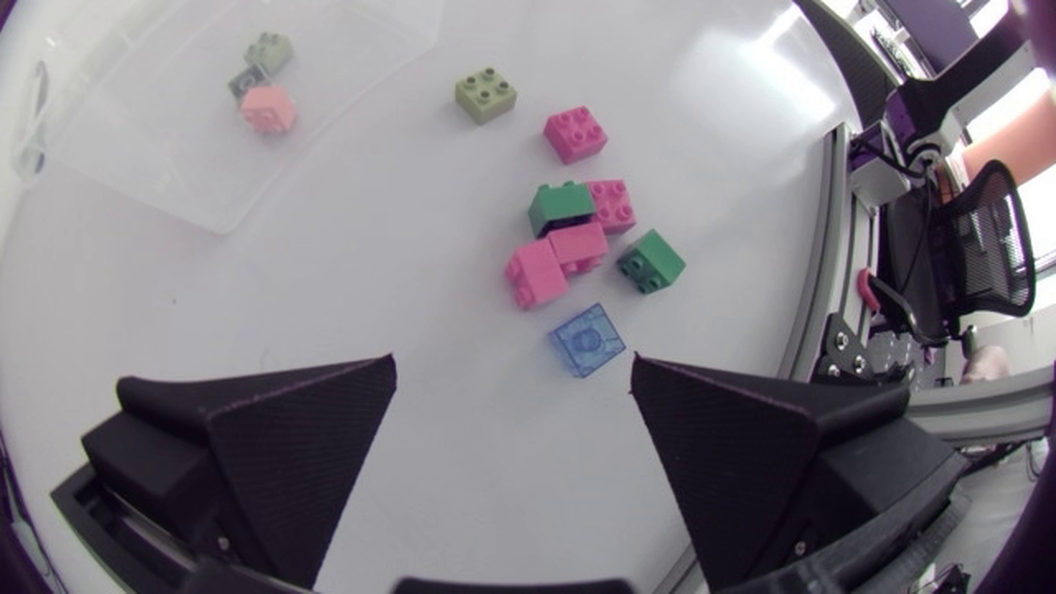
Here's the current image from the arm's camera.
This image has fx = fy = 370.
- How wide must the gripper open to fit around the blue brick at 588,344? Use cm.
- I'd estimate 3.5 cm.
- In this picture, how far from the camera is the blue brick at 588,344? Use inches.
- The blue brick at 588,344 sits about 7.9 in away.
